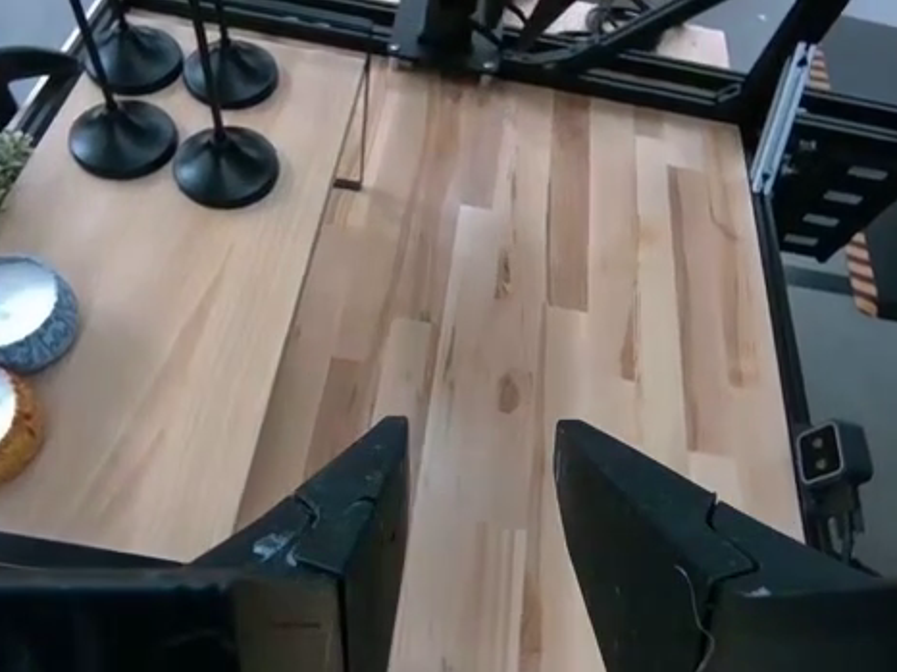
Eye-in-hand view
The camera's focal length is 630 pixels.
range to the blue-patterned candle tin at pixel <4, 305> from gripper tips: 31.5cm
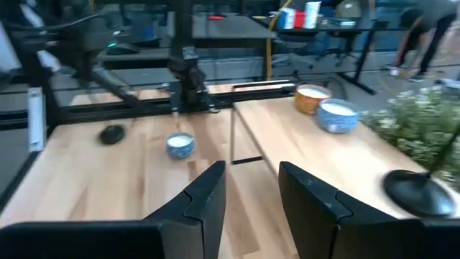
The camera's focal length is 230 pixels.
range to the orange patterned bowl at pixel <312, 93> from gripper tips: 33.5cm
